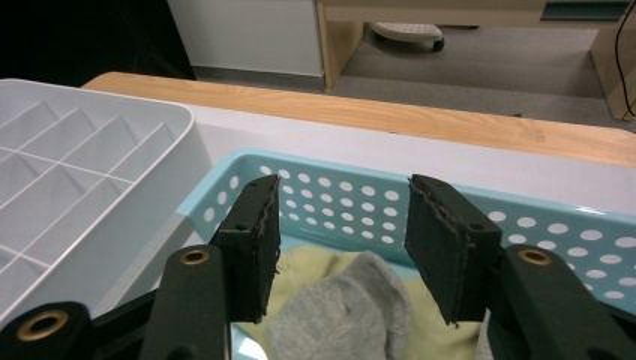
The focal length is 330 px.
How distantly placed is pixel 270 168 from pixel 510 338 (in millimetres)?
186

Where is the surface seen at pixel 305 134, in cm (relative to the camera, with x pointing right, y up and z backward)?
(-1.3, 5.2, -37.1)

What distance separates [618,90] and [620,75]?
0.186 feet

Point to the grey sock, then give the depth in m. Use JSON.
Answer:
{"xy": [345, 315], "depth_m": 0.191}

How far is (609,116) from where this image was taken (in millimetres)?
1219

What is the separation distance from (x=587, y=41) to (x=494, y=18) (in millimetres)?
834

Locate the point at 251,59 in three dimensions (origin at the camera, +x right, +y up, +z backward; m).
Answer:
(-0.319, 0.585, -1.575)

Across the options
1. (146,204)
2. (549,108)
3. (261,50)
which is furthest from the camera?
(261,50)

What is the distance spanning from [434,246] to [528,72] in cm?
174.1

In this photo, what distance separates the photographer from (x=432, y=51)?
169.3cm

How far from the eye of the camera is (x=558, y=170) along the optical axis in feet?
0.96

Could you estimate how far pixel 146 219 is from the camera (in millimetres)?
243

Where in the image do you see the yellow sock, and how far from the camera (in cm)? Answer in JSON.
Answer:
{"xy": [300, 263], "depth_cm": 23.1}

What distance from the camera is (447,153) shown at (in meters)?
0.32

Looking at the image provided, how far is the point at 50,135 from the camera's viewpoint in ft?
1.10

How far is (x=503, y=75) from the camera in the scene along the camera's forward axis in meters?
1.48

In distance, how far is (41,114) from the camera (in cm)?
37.7

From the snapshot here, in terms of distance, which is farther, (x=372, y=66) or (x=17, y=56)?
(x=372, y=66)

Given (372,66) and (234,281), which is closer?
(234,281)
